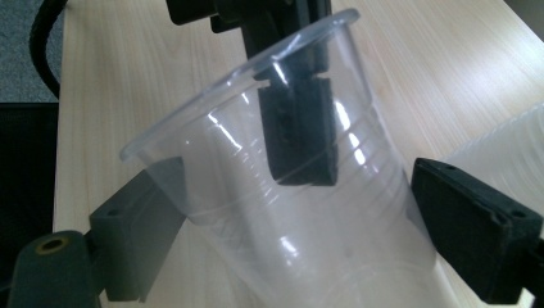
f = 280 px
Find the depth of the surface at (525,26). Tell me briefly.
The camera is 422mm from the surface at (525,26).
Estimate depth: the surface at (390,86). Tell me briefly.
I'd say 261mm.
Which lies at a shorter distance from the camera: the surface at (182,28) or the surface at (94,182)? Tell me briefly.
The nearer one is the surface at (94,182).
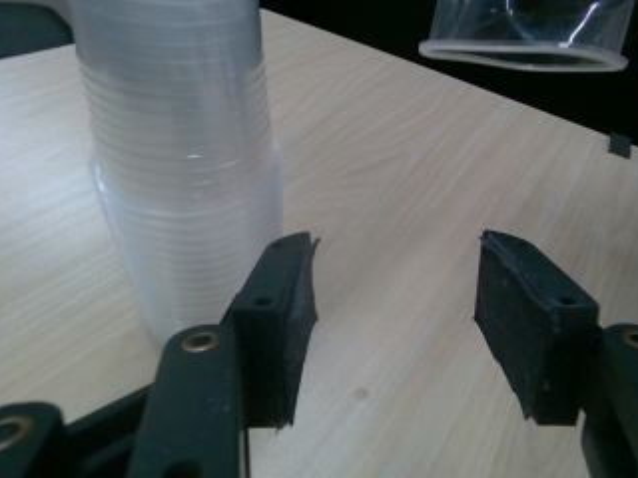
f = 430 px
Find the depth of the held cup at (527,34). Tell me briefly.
The camera is 125mm from the held cup at (527,34).
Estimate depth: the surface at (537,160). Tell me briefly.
I'd say 376mm.
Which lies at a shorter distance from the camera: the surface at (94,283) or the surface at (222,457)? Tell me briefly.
The nearer one is the surface at (222,457).
